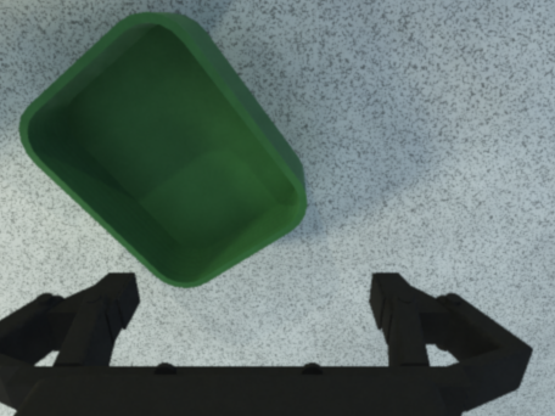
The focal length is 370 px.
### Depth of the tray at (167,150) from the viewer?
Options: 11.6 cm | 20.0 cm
20.0 cm

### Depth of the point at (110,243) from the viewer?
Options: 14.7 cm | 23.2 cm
23.2 cm

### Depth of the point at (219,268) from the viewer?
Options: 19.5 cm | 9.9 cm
19.5 cm

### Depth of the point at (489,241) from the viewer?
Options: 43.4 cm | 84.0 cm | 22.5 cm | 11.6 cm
22.5 cm

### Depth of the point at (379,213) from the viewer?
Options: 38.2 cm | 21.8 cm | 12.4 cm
21.8 cm

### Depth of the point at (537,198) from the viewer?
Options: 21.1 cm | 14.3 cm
21.1 cm

